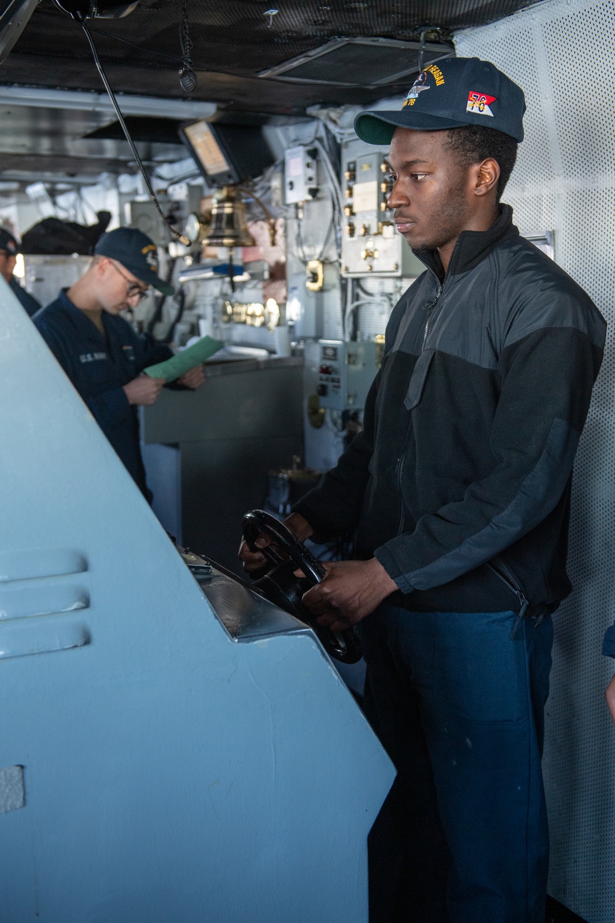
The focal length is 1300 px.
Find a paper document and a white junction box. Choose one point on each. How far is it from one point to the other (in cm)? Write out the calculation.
Paper document: at (184, 360), depth: about 394.2 cm
White junction box: at (371, 218), depth: about 397.4 cm
Gap across the image: about 72.0 cm
Depth gap = 397.4 - 394.2 = 3.2 cm
Distance = sqrt(gap across the image^2 + depth gap^2) = sqrt(72.0^2 + 3.2^2) = 72.1 cm
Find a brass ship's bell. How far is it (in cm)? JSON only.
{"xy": [229, 221], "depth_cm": 479.2}
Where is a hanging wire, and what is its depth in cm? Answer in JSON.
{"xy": [129, 139], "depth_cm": 278.6}
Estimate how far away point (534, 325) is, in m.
2.454
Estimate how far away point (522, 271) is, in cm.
251.5
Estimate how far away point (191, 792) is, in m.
2.204
